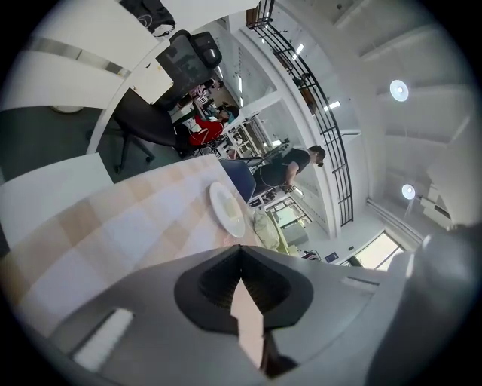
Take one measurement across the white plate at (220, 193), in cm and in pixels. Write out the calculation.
Physical span ≈ 14.6 cm
Edge pixels: (213, 182), (241, 237)
Apparent span = √((241 − 213)² + (237 − 182)²) = 62 px
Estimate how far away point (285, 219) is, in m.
4.714
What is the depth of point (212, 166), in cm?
33.8
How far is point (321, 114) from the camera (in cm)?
237.7
